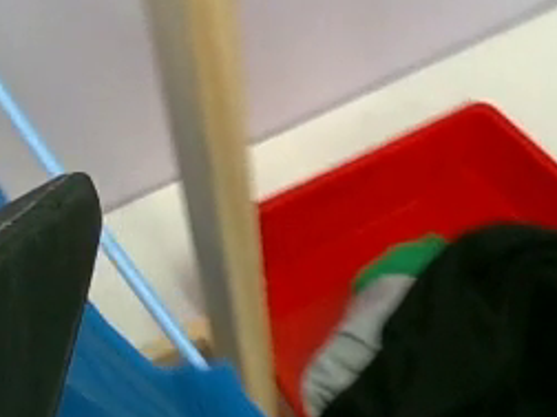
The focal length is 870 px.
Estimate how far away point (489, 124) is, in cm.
76.6
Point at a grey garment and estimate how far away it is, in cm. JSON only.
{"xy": [352, 347], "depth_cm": 56.5}
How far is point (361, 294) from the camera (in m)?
0.62
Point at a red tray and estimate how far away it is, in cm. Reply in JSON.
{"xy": [465, 170], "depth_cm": 80.4}
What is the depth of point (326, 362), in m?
0.57
